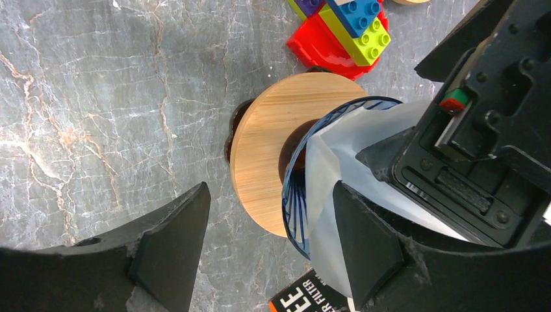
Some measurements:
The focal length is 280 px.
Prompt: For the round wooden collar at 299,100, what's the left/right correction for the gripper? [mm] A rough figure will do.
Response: Right: 18mm

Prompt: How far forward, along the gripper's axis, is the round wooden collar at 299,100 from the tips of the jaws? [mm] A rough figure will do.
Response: 60mm

